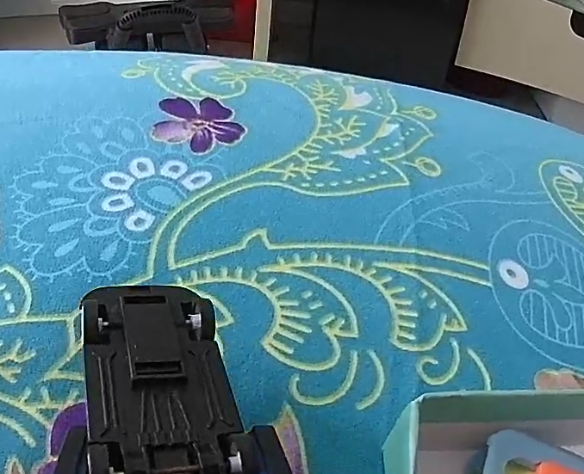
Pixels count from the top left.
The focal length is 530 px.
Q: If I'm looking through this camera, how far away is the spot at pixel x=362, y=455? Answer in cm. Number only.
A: 14.9
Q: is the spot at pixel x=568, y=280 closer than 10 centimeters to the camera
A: nope
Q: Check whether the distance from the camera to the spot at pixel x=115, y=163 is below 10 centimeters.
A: nope
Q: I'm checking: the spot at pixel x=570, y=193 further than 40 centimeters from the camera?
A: nope
